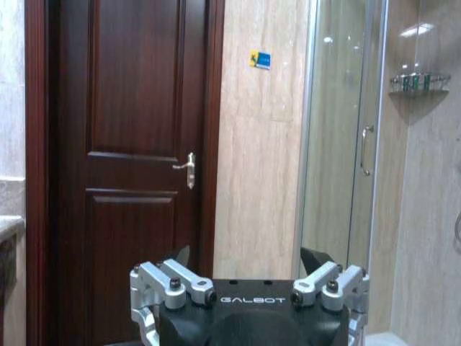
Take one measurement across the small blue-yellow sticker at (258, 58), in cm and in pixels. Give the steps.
Actual span ≈ 11.7 cm
Opposite edges: (250, 57), (270, 61)
Apparent span = sqrt((270 - 250)^2 + (61 - 57)^2) = 20 px
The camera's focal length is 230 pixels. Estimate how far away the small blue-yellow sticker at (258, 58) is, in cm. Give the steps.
Depth = focal length * actual span / apparent span = 230 * 11.7 / 20 = 134.6 cm
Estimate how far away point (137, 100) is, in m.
1.22
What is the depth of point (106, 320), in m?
1.24
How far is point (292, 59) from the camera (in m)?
1.37
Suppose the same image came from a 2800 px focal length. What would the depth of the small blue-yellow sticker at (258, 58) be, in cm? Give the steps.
Depth = focal length * actual span / apparent span = 2800 * 11.7 / 20 = 1638.0 cm
